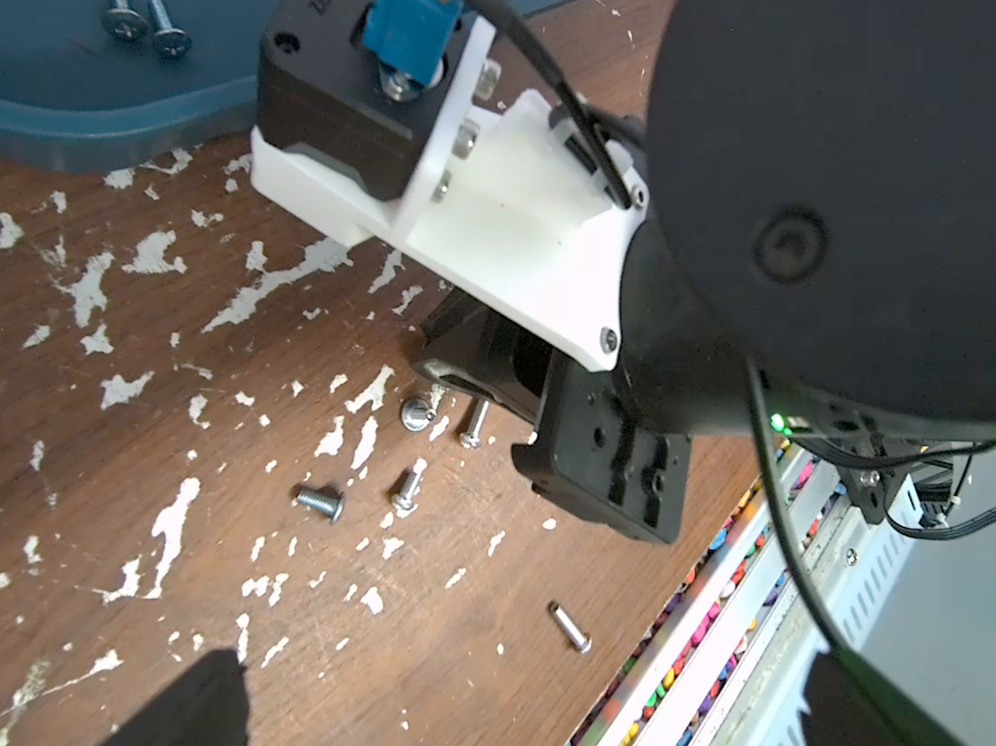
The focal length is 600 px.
The gap between the jaw tips and the small silver screw at (313, 498) is about 13.1cm.
